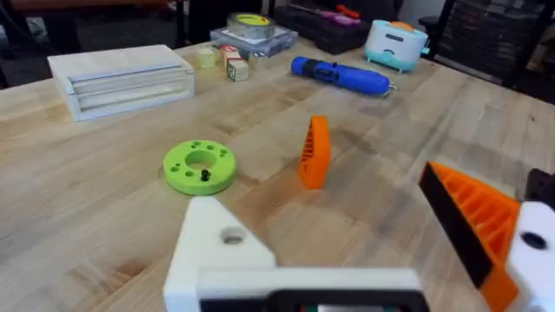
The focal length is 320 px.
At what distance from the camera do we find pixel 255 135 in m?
0.484

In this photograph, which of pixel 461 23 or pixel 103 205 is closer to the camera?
pixel 103 205

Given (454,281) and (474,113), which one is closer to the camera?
(454,281)

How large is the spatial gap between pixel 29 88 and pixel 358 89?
1.892ft

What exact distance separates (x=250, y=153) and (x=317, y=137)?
0.114 meters

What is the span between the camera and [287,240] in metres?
0.341

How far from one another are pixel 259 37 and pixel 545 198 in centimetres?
59.7

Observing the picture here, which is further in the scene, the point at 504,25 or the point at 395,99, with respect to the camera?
the point at 504,25

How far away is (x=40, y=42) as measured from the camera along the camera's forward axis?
8.410ft

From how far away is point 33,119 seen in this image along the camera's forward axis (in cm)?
43.7

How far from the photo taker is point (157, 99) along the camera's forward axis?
50.8cm

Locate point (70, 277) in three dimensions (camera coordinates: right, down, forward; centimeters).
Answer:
(-17.9, 10.4, 27.6)

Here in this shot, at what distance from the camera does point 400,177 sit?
1.505ft

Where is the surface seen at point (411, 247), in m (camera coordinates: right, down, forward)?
(0.155, 0.100, 0.359)

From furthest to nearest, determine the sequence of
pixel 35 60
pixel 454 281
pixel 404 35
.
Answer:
pixel 35 60 → pixel 404 35 → pixel 454 281

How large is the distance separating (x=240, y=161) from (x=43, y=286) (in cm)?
24.5

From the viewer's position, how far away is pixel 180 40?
2.762 meters

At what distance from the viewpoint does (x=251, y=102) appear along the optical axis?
22.09 inches

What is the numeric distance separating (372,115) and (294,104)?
0.487 feet

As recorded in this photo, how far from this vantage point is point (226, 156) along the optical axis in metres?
0.404

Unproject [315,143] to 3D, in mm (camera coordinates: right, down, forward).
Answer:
(48, -19, 375)

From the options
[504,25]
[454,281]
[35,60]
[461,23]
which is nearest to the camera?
[454,281]

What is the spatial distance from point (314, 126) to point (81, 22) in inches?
138.65
